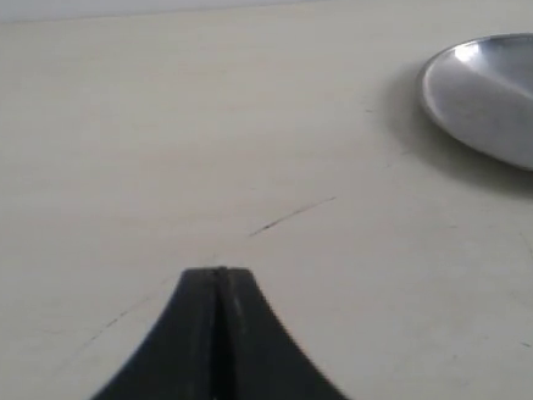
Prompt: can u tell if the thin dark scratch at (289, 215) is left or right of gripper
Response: right

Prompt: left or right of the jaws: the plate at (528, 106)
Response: right

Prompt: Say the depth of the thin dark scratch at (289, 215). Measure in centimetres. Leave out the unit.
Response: 38.7

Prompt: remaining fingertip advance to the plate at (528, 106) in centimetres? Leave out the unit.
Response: 33.8

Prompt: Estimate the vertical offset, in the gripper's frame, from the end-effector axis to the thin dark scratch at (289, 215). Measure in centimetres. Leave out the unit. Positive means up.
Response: -10.2

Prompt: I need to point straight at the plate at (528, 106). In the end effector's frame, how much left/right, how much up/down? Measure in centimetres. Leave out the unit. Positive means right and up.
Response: (23.4, -5.6)

